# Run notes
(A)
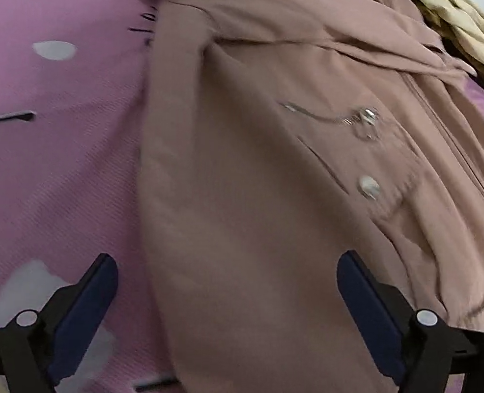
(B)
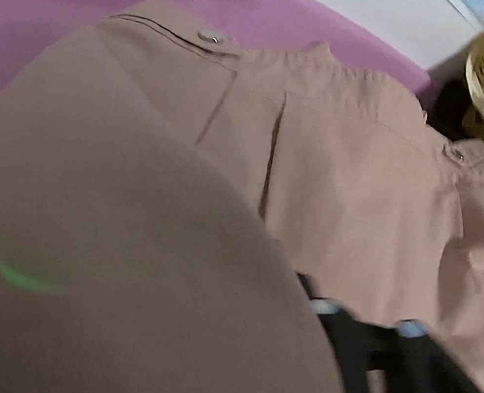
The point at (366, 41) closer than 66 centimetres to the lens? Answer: yes
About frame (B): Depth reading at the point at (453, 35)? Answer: roughly 28.2 centimetres
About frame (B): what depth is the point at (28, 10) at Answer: roughly 17.0 centimetres
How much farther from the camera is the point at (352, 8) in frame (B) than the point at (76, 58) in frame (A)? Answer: 10.1 centimetres
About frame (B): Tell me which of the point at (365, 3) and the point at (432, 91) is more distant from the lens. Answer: the point at (432, 91)
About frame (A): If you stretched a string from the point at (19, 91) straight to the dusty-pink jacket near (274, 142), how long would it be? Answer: roughly 15.3 centimetres
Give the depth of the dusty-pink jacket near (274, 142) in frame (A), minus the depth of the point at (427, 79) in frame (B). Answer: -19.7 centimetres
